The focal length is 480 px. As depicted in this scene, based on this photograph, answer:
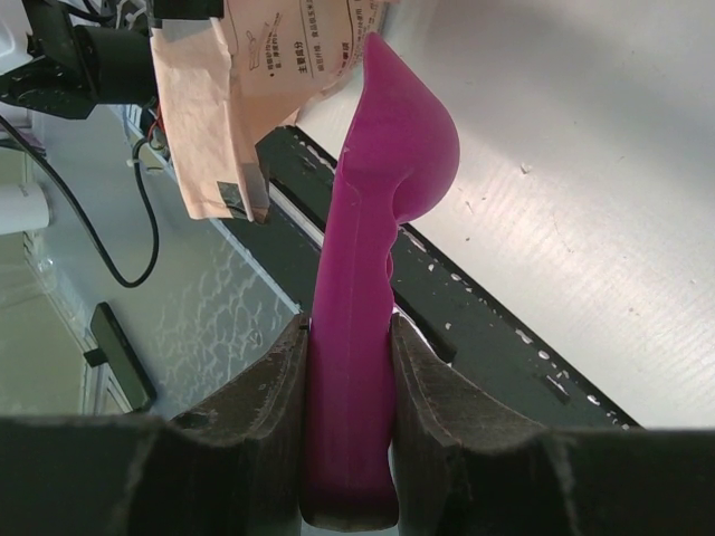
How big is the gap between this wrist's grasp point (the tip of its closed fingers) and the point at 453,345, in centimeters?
17.2

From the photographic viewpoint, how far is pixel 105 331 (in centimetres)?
66.2

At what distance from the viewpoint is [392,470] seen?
11.6cm

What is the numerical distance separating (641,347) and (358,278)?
0.18 metres

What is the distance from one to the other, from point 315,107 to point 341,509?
0.29m

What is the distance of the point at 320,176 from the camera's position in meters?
0.35

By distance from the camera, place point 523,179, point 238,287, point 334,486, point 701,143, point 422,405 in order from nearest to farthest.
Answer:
point 422,405
point 334,486
point 701,143
point 523,179
point 238,287

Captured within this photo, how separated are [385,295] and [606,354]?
170 millimetres

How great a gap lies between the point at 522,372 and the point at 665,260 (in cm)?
9.8

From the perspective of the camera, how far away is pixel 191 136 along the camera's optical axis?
21.1cm

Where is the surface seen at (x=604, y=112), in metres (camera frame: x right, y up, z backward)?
(0.115, 0.072, -0.222)

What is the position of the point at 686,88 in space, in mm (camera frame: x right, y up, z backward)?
(138, 75, -200)

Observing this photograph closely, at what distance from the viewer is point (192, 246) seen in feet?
1.57

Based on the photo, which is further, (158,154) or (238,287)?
(158,154)

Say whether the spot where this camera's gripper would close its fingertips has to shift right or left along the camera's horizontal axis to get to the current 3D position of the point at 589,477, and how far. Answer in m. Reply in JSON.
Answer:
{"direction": "right", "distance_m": 0.017}

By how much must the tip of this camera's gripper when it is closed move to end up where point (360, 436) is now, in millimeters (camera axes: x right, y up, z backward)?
(2, -21, 42)

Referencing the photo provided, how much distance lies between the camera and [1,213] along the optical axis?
2.251ft

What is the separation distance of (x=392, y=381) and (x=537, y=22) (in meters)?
0.20

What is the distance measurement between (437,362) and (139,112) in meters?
0.49

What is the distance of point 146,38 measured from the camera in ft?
1.38

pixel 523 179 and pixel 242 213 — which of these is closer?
pixel 242 213

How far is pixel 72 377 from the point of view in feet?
2.81

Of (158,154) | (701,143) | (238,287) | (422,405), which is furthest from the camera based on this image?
(158,154)

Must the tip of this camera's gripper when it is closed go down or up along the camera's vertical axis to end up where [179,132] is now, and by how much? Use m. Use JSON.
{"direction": "up", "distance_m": 0.076}

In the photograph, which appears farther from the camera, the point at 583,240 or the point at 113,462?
the point at 583,240

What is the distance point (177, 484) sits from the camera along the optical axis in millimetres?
40

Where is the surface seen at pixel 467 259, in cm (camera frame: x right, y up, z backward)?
(6.5, 0.5, -28.7)
